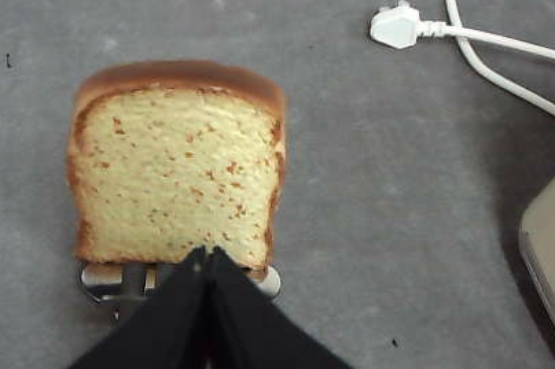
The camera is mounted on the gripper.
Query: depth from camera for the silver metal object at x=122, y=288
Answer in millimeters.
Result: 359 mm
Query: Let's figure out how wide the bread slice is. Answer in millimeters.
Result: 106 mm
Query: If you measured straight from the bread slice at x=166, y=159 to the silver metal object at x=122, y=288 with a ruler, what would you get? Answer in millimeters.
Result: 98 mm
